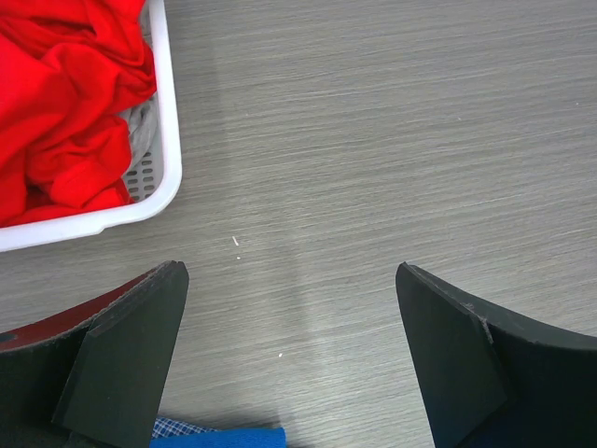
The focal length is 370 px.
need distance the spot at 31,416 to the spot at 326,328
I need it in m. Just the number. 0.304
Which sits further from the lens, the spot at 270,40 or the spot at 119,372? spot at 270,40
Where along the depth axis is the spot at 565,188, counting from the camera, in m? Just the number. 0.410
